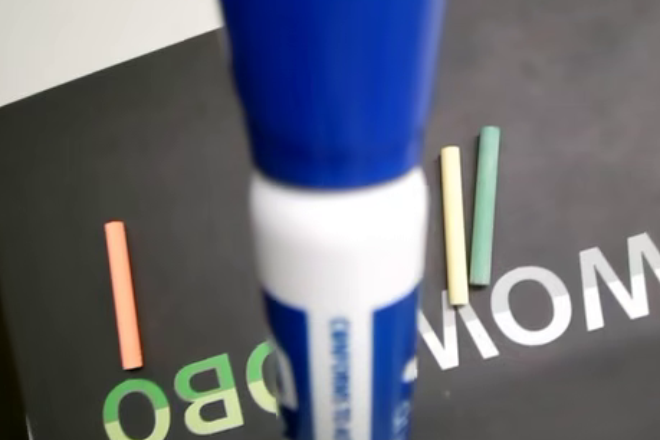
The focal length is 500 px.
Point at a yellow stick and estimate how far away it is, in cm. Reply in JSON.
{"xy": [452, 203], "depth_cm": 25.3}
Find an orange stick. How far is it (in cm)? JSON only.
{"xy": [120, 269], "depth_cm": 27.3}
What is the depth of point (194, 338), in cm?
27.2
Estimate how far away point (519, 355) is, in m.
0.251
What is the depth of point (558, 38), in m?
0.261
